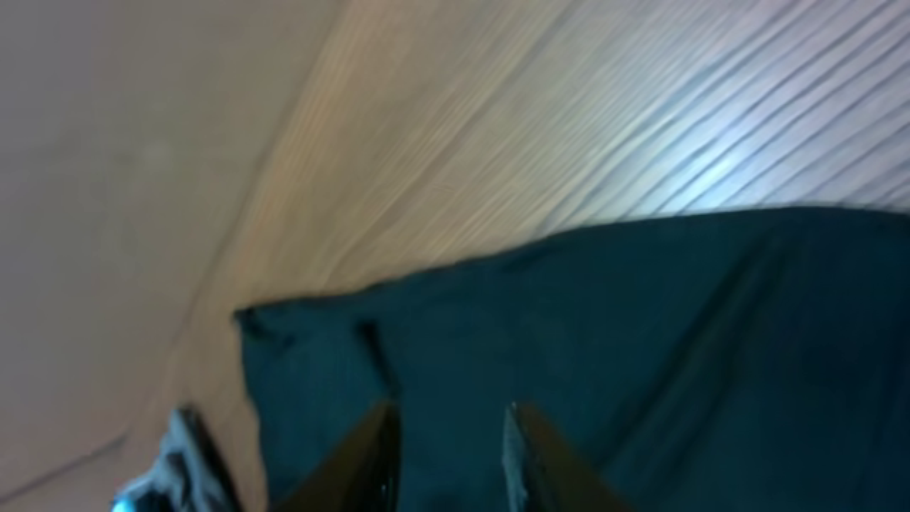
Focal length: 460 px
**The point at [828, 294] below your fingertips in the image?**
no

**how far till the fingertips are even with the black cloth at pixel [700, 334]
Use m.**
approx. 0.14 m

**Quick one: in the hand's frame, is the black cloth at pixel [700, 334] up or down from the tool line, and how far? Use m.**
down: 0.07 m

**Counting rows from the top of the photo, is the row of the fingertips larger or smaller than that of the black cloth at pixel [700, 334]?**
larger

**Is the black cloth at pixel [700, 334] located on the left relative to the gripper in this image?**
no

